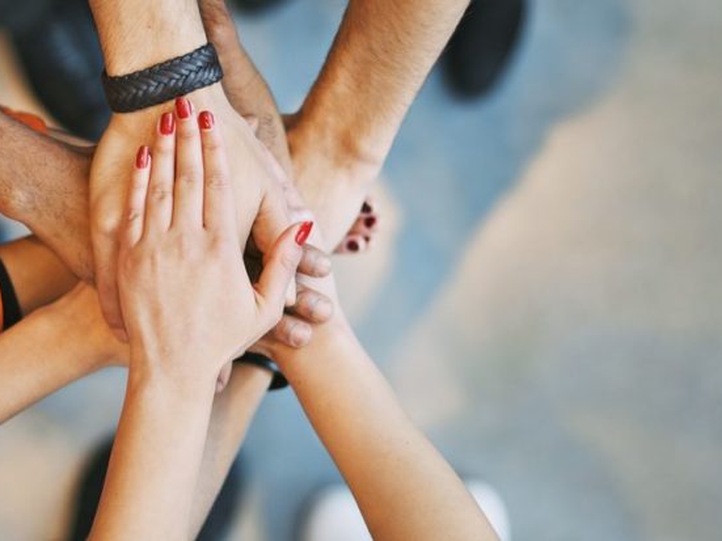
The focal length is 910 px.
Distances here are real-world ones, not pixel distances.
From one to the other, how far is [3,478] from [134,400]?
0.59m

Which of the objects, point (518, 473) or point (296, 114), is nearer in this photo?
point (296, 114)

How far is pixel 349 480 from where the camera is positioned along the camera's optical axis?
857 millimetres

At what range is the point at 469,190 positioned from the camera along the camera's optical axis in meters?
1.37

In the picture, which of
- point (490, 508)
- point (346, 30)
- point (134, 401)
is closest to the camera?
point (134, 401)

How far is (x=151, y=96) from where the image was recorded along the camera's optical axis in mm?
825

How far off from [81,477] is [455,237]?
635mm

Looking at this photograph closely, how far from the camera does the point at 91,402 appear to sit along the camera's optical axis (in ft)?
4.16

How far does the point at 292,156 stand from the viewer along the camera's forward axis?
1.01 m

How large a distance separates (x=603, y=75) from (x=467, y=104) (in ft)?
0.69

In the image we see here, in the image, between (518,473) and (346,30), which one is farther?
(518,473)

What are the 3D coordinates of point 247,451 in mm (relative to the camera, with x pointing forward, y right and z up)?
(1285, -161, -256)

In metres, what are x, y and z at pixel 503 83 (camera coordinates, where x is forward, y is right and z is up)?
(1.40, 0.21, 0.28)

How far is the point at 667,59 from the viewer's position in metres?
1.42

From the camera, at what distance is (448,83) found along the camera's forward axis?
54.7 inches

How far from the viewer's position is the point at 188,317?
2.56 feet

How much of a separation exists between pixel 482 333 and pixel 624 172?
322mm

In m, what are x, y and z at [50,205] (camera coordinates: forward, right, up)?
(0.87, -0.30, 0.06)

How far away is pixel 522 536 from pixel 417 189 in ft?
1.70

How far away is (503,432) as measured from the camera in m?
1.32

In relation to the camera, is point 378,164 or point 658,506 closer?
point 378,164

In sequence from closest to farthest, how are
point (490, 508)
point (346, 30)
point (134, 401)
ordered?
1. point (134, 401)
2. point (346, 30)
3. point (490, 508)

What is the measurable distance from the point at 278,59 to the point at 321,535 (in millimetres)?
692
